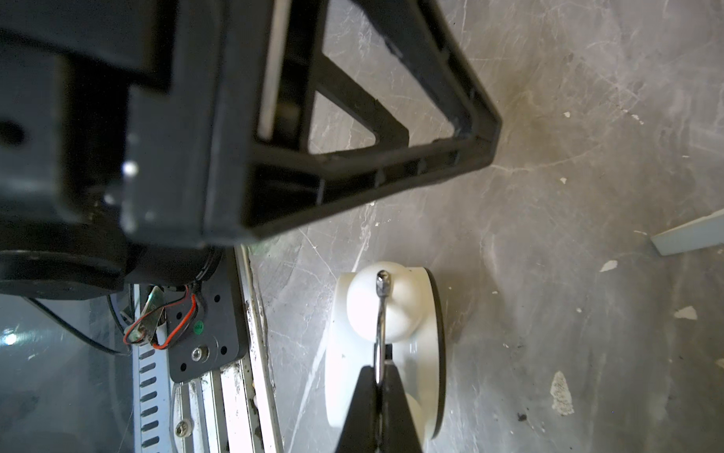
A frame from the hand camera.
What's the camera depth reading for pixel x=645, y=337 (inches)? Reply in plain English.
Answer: In camera coordinates, pixel x=645, y=337 has a depth of 5.9 inches.
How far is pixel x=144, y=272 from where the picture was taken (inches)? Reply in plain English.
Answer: Seen from the camera, pixel x=144, y=272 lies at a depth of 7.9 inches.
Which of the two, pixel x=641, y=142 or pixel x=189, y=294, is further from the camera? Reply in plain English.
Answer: Of the pair pixel x=641, y=142 and pixel x=189, y=294, the one farther out is pixel x=189, y=294.
